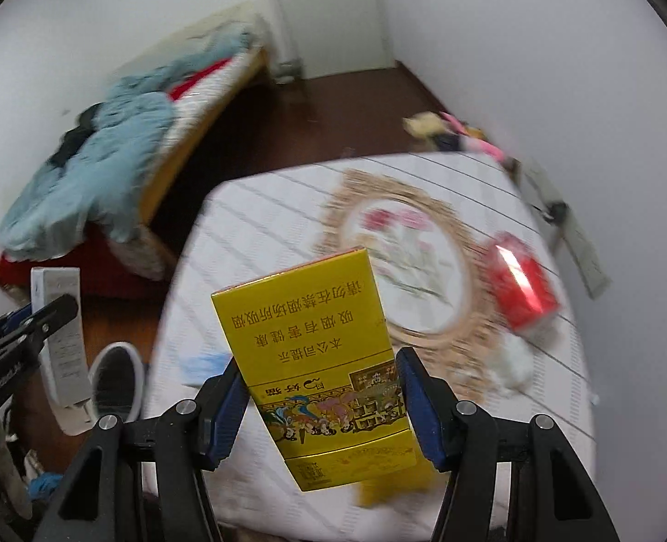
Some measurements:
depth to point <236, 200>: 49 centimeters
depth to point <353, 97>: 169 centimeters
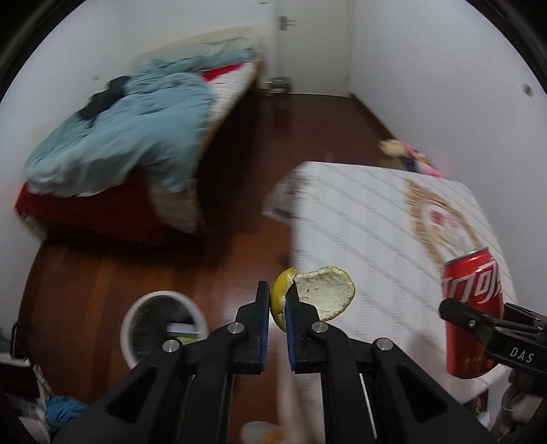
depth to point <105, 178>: 50 centimeters
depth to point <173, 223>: 68 centimeters
